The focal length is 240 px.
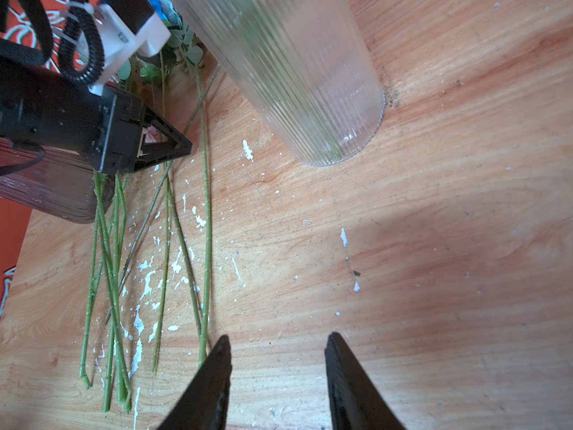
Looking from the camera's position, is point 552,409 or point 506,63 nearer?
point 552,409

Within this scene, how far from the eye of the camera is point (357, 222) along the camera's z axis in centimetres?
17.8

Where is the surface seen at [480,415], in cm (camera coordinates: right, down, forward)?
(9.6, 9.3, 12.4)

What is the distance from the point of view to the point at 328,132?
0.546ft

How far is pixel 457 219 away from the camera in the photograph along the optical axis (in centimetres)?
14.8

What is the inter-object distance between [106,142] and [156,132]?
0.271 ft

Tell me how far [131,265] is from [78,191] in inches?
5.97

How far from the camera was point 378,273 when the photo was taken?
0.535 feet

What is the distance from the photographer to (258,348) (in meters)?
0.194

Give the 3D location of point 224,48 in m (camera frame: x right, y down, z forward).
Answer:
(-0.033, -0.082, 0.123)

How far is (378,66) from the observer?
201 millimetres

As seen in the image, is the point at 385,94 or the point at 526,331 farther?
the point at 385,94

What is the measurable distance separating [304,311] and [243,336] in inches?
2.40

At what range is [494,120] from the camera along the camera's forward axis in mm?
150

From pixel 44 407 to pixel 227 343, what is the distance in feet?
1.505

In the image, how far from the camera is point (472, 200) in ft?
0.480

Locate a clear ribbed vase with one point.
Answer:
(302,85)

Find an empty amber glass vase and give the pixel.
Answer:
[37,190]

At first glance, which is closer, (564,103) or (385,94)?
(564,103)
